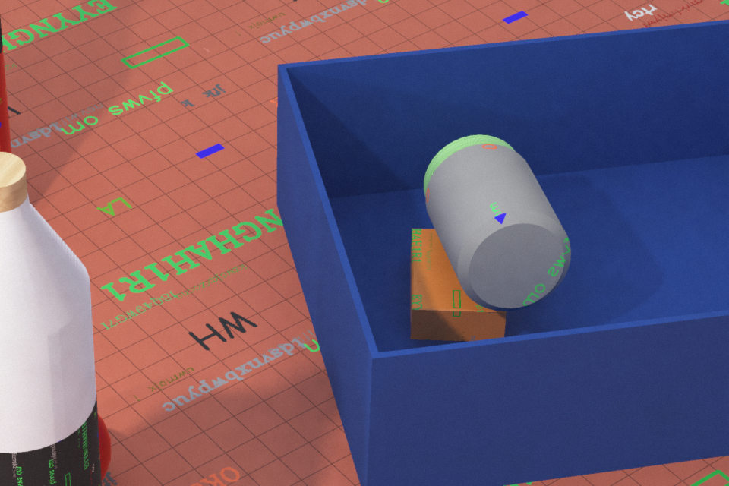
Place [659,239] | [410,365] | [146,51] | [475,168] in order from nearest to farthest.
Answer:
[410,365] < [475,168] < [659,239] < [146,51]

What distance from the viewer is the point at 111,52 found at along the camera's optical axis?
1.83m

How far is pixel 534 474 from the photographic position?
147.9cm

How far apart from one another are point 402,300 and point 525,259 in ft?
0.41

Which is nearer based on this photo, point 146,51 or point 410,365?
point 410,365

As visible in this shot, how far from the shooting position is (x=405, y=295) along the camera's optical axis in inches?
63.48

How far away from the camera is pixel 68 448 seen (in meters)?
1.29

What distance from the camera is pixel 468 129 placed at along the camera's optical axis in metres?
1.68

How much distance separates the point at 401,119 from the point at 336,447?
0.27 metres

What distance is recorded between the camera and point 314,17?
1.87m

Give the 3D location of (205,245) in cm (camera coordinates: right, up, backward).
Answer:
(-11.0, -0.2, -165.1)

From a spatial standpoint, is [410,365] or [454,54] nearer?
[410,365]

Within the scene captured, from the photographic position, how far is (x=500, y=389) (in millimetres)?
1426

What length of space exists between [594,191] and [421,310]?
0.686 ft

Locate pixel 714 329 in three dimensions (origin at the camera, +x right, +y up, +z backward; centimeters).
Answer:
(20.9, -5.2, -143.2)

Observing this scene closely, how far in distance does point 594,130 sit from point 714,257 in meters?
0.13

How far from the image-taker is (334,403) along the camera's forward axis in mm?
1533
